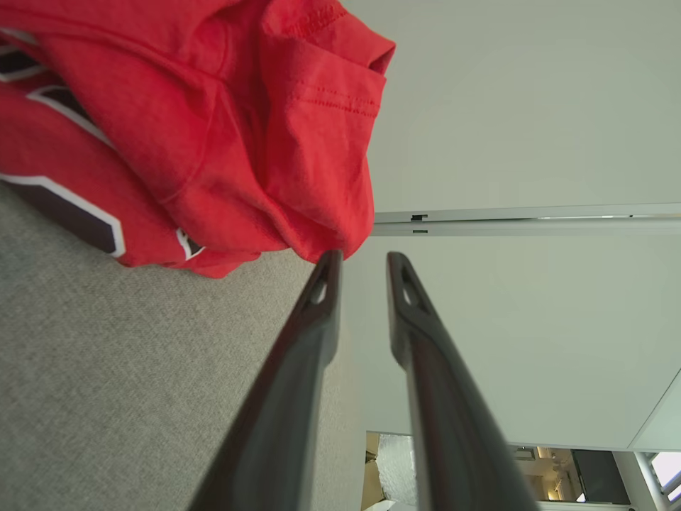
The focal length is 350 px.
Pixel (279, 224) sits 15 centimetres from the camera.
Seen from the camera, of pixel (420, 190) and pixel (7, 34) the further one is pixel (420, 190).
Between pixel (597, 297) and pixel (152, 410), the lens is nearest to pixel (152, 410).
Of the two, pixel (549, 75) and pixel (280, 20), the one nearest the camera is pixel (280, 20).
